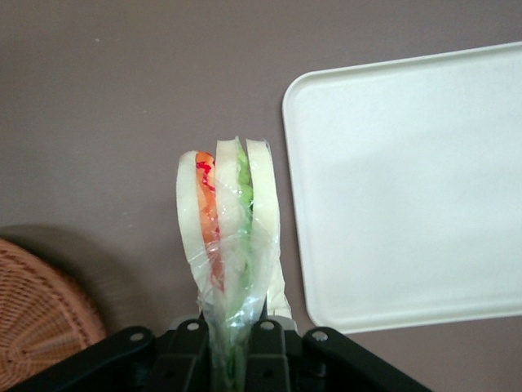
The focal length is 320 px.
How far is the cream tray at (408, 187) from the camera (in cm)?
32.7
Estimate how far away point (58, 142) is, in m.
0.34
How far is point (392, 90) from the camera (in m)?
0.32
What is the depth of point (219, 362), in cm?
11.7
